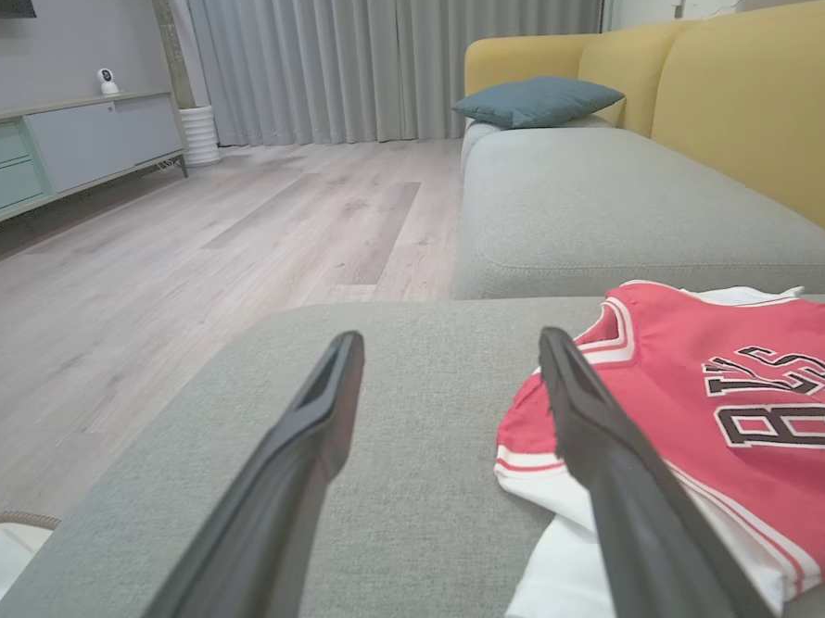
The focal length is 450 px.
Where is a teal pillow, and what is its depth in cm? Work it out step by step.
Location: (537, 102)
Endpoints: (452, 109), (623, 95)
Size in pixels = √((623 - 452)² + (109 - 95)²) = 172 px
True size ≈ 64.3 cm
Depth = focal length × true size / size in pixels = 450 × 64.3 / 172 = 168.2 cm
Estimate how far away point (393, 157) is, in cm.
302.6
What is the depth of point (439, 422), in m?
0.290
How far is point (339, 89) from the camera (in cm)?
345.9
